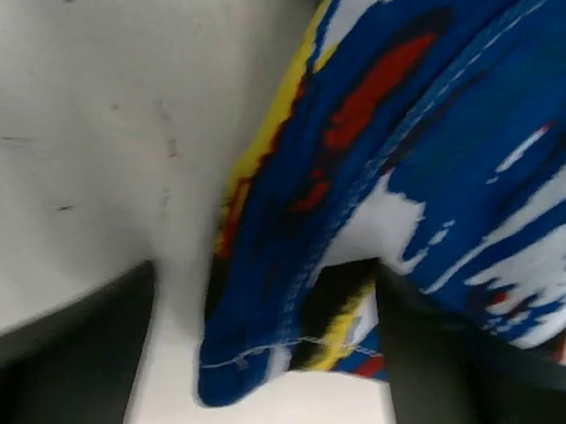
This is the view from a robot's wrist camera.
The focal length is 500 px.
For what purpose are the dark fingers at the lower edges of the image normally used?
Grasping and holding objects
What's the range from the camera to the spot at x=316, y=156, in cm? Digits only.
12.4
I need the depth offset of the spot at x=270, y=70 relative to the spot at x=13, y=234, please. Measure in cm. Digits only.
-2.1
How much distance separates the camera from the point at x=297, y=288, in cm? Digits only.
15.2
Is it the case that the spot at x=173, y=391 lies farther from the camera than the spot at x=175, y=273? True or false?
true
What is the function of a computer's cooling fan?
It moves air through the computer to carry heat away from its components.
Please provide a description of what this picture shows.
A piece of stitched fabric with a blue, red, yellow, black and white pattern lies on a pale, marked surface, with the blurred dark tips of a gripper visible at the lower edges.
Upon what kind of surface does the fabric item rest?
A pale, marked surface
